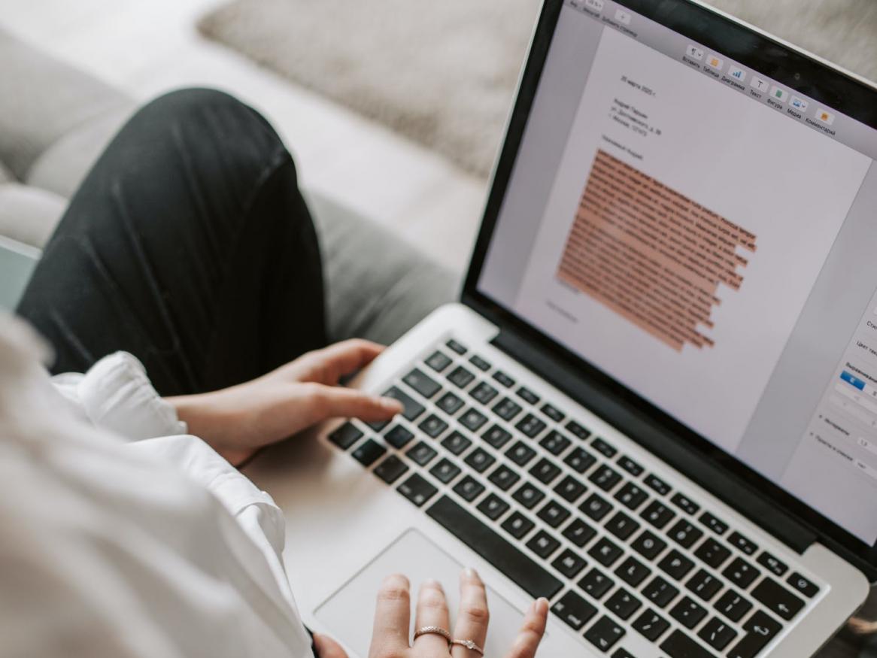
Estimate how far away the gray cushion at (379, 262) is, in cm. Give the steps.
Edge pixels: (330, 199), (330, 341)
True size ~ 15.1 cm
Apparent size = 341 - 199 = 142 px
Focal length ~ 960 px
Distance from the camera = focal length * true size / apparent size = 960 * 15.1 / 142 = 102.1 cm
